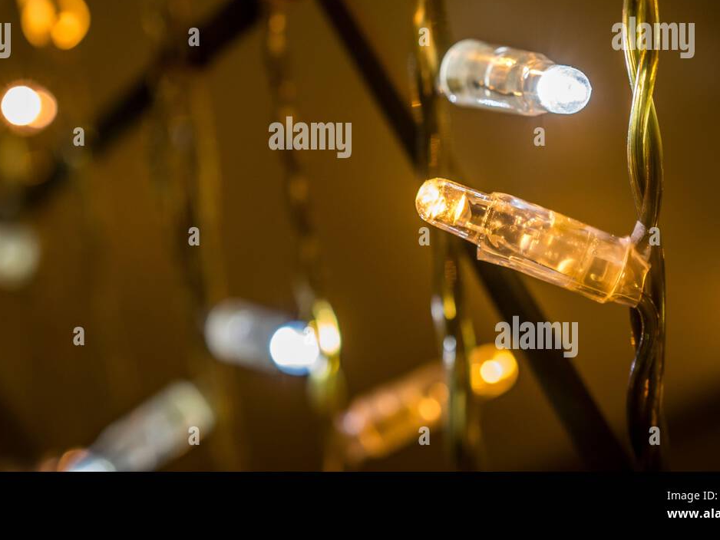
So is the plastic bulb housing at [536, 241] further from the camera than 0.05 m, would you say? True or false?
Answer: true
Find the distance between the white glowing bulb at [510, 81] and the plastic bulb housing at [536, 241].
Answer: That's roughly 1.8 cm.
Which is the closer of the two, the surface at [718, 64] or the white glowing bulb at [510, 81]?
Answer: Looks like the white glowing bulb at [510, 81].
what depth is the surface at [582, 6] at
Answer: 13.3 cm from the camera.
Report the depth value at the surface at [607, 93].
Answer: Roughly 13.2 cm from the viewpoint.
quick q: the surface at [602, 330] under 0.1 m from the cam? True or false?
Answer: false
